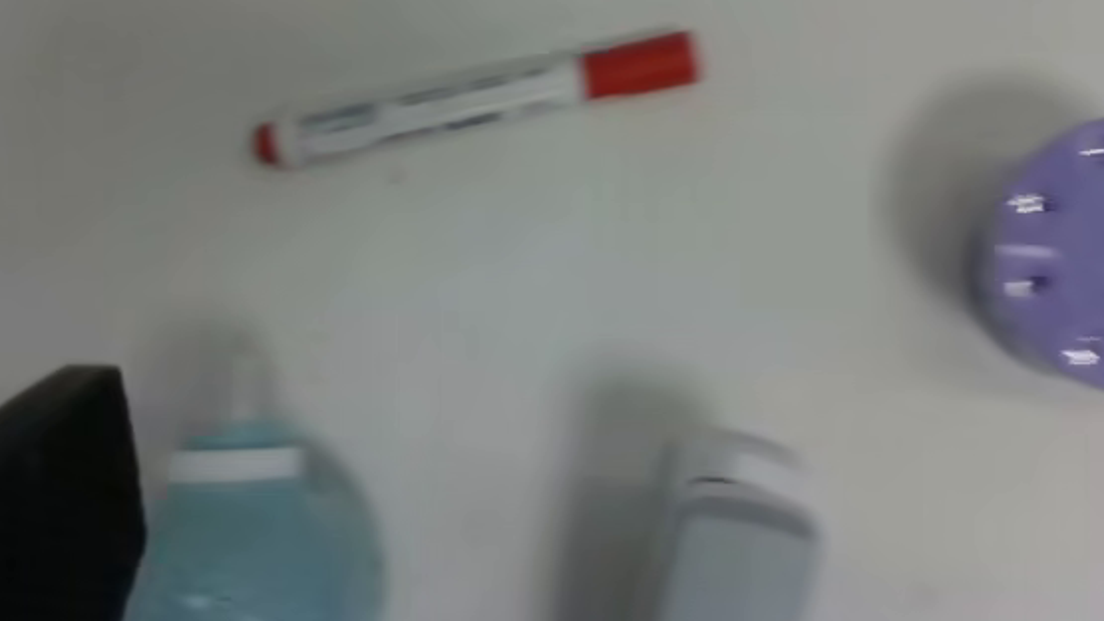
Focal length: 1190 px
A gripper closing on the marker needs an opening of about 1.7 cm.
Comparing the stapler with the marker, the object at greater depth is the marker.
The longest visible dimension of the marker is 14.0 cm.
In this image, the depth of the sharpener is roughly 33.2 cm.
